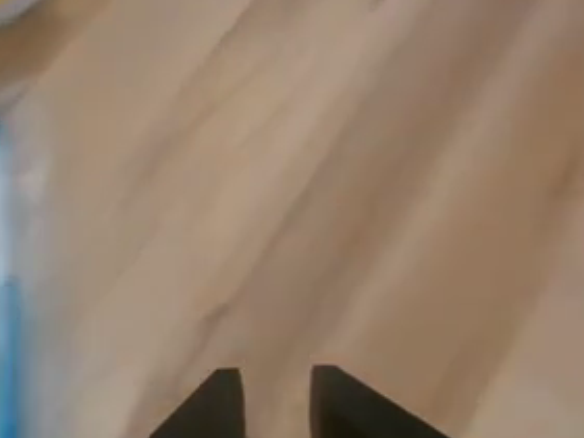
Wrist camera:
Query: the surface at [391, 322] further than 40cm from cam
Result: no
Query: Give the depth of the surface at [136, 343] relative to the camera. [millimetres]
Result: roughly 196mm
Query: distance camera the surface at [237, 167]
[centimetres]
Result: roughly 22.2cm
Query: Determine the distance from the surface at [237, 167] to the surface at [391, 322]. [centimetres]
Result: roughly 7.0cm
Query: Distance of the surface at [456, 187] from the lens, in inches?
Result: roughly 8.9in
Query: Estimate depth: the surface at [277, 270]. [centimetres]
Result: roughly 20.9cm
